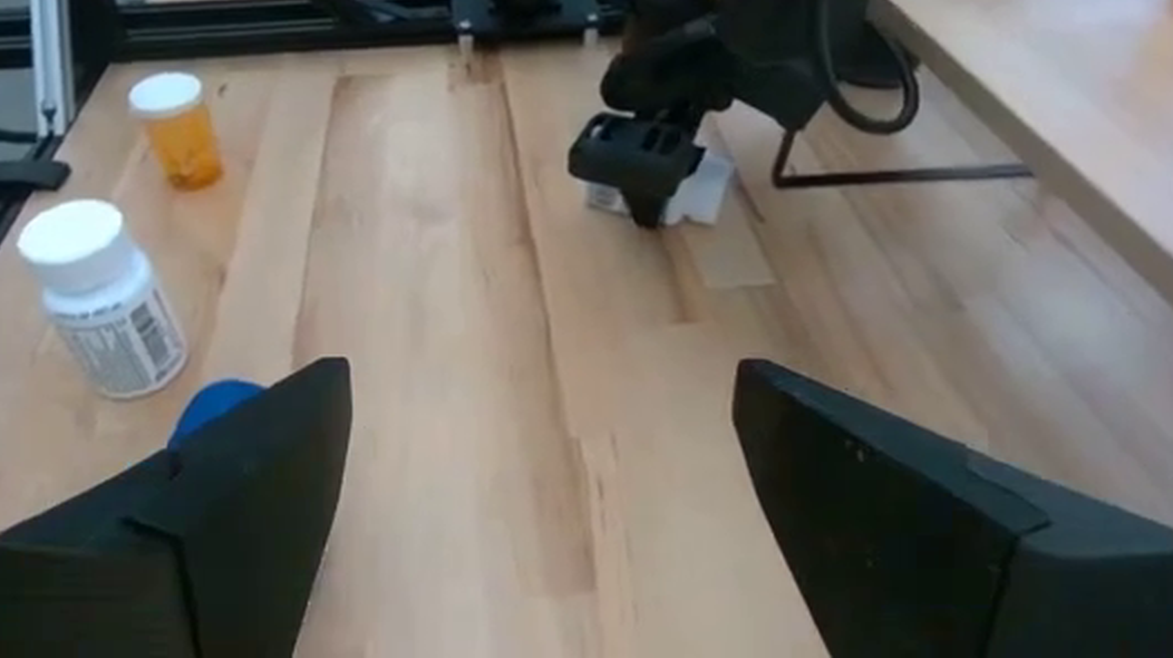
Operator: What is the longest dimension of the bottle near (103, 302) (mm)? Number only.
Robot: 101
Operator: Please compute the straight-line distance between the barcode label near (148, 326) and the bottle near (103, 302). Use mm. Number only.
Robot: 28
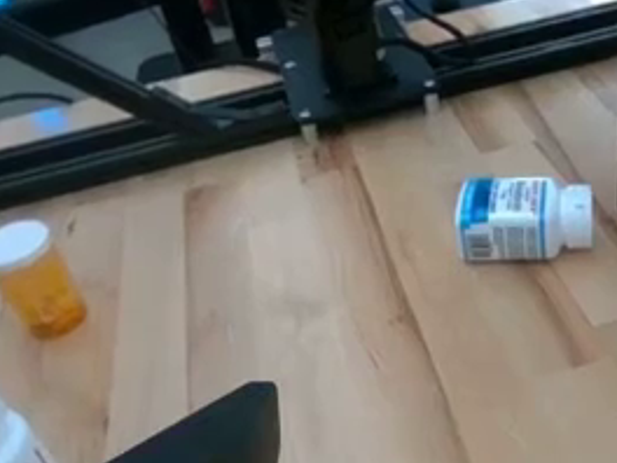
Operator: What is the longest dimension of the white bottle near (524, 216) (mm)? Number only.
Robot: 83
